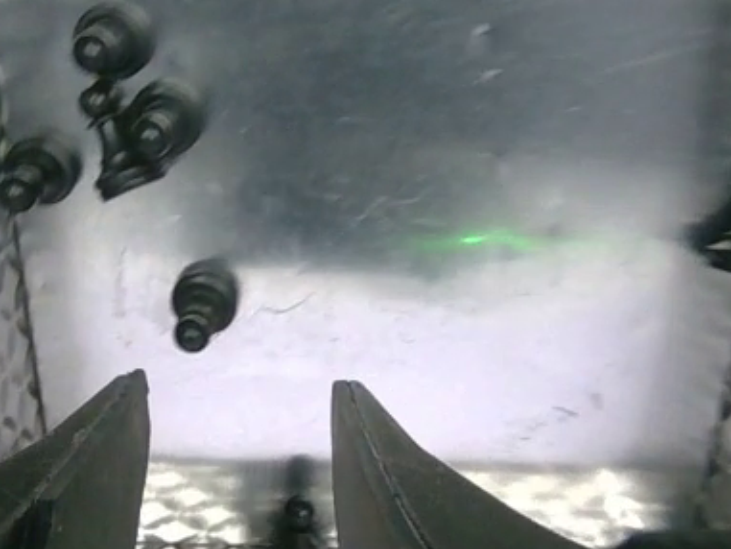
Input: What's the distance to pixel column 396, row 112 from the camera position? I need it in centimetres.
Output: 18.4 centimeters
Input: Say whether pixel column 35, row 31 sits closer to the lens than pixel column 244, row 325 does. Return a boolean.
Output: true
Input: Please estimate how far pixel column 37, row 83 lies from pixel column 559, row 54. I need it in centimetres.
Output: 11.2 centimeters
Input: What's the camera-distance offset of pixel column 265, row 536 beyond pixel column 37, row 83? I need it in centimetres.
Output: 4.8 centimeters
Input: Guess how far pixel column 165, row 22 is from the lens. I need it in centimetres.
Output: 17.4 centimeters
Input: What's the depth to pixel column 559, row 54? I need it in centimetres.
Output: 18.2 centimeters
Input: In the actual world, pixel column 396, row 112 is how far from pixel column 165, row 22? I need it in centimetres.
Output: 5.3 centimeters
